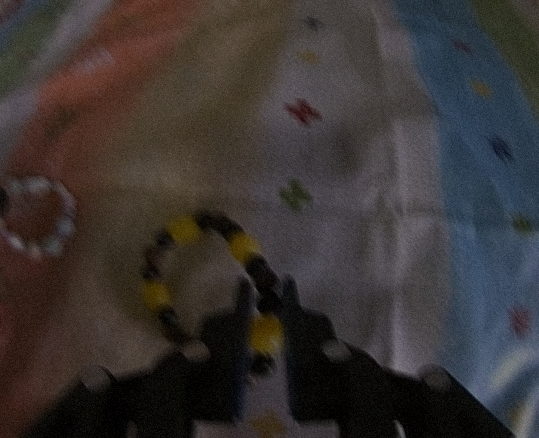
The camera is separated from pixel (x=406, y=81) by 19.6 centimetres.
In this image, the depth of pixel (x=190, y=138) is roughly 18.5 centimetres.
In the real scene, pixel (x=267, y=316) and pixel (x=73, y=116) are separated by 20.8 centimetres, point to point.
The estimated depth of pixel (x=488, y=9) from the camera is 27.2 centimetres.
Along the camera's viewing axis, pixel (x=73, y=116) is 20.7 centimetres out.
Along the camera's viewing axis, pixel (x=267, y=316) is 12.0 centimetres out.
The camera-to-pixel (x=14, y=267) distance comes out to 15.9 centimetres.
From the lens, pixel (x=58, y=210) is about 17.3 centimetres away.
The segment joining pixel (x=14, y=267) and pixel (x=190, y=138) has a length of 14.4 centimetres.
